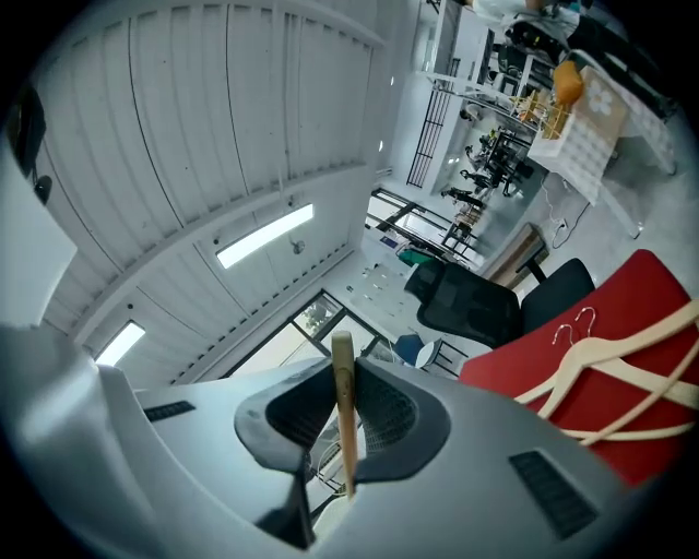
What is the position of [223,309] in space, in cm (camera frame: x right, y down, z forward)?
(-178.3, 47.6, 205.3)

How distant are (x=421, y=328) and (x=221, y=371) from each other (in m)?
3.439

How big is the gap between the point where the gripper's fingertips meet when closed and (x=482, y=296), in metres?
1.071

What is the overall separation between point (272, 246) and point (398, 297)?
2.133m

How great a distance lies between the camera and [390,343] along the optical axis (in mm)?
2914

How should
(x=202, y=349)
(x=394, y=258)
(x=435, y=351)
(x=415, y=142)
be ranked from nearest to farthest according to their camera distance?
(x=435, y=351)
(x=202, y=349)
(x=394, y=258)
(x=415, y=142)

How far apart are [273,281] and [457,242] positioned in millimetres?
4259

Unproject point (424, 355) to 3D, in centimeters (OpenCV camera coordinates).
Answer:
(99.0, 99.9, 186.7)

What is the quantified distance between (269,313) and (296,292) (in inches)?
25.14

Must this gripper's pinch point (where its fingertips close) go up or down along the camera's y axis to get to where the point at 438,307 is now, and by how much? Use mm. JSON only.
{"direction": "down", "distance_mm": 119}

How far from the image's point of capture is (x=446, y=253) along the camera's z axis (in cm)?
377.3

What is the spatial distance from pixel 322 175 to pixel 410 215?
4.090m

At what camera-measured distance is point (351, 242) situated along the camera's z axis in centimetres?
393.3

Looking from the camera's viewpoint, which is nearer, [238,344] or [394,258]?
[238,344]

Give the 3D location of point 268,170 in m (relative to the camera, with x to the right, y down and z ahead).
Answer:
(-0.853, -1.159, 1.525)

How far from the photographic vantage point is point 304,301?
328.2 centimetres

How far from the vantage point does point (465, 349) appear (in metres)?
1.796

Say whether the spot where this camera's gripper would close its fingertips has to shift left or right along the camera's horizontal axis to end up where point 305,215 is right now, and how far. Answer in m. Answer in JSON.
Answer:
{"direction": "left", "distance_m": 0.487}

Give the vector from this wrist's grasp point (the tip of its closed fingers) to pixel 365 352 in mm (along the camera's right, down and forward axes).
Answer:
(354, 1322, 2740)

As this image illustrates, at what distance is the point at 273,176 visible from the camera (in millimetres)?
1619

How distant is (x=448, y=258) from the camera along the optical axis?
3630 millimetres

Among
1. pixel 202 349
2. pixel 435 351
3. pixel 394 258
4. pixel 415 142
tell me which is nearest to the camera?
pixel 435 351

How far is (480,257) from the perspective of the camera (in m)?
2.678

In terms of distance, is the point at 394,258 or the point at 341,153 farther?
the point at 394,258

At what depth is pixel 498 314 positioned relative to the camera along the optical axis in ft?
2.344

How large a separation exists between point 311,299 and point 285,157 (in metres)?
2.579
